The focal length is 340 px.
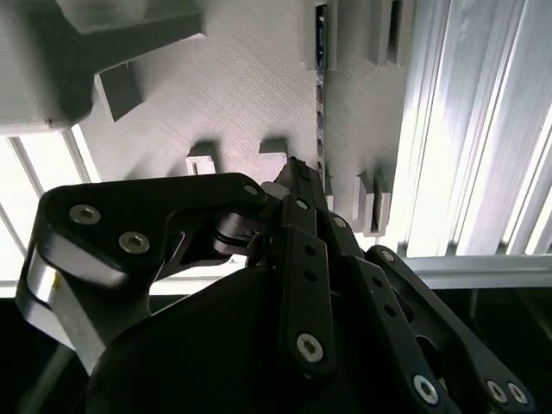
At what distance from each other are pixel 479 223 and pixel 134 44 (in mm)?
259

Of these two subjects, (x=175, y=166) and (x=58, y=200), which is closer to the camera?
(x=58, y=200)

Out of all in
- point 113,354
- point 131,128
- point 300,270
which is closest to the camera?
point 113,354

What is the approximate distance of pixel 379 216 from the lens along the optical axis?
0.23 m

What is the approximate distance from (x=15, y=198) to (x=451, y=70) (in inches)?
12.69

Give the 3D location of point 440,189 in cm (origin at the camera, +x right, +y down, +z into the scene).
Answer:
(11.8, -1.1, 24.3)

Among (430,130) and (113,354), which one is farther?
(430,130)

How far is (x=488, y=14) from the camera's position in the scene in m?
0.18

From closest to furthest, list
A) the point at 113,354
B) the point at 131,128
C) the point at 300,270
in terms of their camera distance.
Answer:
the point at 113,354 → the point at 300,270 → the point at 131,128

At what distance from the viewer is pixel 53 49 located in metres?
0.07

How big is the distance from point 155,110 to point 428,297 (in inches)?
7.26

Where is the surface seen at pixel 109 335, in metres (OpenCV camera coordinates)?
(-0.033, 0.026, 0.067)

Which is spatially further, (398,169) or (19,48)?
(398,169)

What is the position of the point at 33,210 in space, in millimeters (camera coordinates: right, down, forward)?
(-192, 5, 268)

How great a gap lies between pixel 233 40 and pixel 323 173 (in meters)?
0.10

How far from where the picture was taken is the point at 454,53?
0.20 m

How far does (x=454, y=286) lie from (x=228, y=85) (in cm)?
24.9

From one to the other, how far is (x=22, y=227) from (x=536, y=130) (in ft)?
1.27

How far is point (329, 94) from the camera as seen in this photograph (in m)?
0.21

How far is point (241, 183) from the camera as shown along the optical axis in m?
0.12

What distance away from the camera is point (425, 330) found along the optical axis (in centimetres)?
10.3

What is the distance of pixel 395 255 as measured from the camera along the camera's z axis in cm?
12.8

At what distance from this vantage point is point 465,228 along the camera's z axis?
0.26 metres
